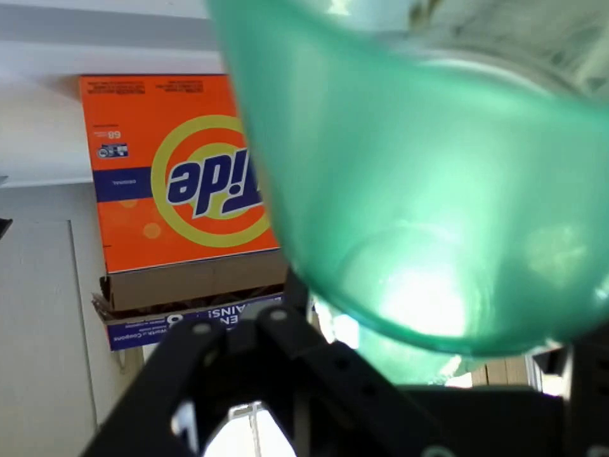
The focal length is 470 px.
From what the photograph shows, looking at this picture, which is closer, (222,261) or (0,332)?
(222,261)

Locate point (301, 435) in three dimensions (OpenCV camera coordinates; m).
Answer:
(-0.001, 0.046, 0.103)

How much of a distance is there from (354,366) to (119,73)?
0.442 meters

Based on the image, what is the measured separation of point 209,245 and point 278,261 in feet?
0.241

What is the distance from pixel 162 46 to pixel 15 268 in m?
1.055

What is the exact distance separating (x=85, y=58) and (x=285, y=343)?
0.389 metres

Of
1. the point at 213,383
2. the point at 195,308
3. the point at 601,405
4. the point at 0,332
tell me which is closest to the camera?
the point at 601,405

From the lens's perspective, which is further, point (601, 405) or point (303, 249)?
point (303, 249)

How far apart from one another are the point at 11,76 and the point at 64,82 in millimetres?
43

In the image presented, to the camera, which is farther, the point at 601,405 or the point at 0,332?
the point at 0,332

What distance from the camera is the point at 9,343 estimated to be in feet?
3.911

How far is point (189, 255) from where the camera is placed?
1.517ft

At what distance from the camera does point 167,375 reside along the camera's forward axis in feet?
0.316

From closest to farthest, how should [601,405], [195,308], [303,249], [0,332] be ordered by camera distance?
[601,405]
[303,249]
[195,308]
[0,332]

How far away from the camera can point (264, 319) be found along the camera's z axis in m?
0.117

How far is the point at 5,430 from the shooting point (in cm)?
116.8

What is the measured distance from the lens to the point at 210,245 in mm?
470

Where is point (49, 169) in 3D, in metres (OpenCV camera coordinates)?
(-0.487, -0.112, 0.910)

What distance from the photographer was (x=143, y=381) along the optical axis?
95 mm

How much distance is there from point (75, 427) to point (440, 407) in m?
1.356

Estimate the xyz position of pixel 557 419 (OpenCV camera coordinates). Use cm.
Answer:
(4.7, 3.5, 8.4)

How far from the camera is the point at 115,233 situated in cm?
44.3

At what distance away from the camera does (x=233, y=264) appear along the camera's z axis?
476mm
